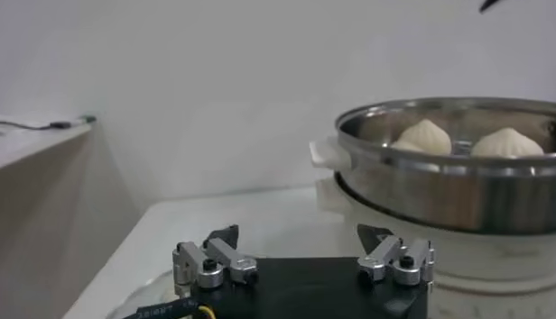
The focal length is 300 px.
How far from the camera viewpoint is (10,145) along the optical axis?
1.664 ft

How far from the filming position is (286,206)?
0.64 m

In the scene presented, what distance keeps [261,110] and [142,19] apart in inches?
11.81

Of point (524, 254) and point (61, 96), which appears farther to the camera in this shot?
point (61, 96)

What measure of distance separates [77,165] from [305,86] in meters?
0.56

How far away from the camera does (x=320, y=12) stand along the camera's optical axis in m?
0.61

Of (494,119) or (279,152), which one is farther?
(279,152)

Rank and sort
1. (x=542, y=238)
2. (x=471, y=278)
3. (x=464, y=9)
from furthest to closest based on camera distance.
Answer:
1. (x=464, y=9)
2. (x=471, y=278)
3. (x=542, y=238)

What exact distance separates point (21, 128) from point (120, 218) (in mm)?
284

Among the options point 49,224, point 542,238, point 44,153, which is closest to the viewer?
point 542,238

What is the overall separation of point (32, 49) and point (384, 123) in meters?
0.71

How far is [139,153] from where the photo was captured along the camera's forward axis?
69.2 cm

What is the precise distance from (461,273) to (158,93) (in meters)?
0.62

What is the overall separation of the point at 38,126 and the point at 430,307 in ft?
2.43

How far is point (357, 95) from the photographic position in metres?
0.66

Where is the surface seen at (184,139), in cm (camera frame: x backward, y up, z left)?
(-68.5, 4.6, 21.4)

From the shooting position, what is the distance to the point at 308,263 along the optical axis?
168mm

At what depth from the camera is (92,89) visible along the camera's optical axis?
64.3 cm

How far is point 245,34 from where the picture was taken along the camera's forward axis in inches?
24.25

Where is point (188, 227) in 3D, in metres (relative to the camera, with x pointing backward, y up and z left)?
(-0.604, -0.138, 0.182)

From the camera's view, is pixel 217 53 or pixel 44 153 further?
pixel 44 153

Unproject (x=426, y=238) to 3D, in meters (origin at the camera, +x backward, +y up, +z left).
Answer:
(-0.288, -0.077, -0.146)

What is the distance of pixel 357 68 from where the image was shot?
0.65 meters
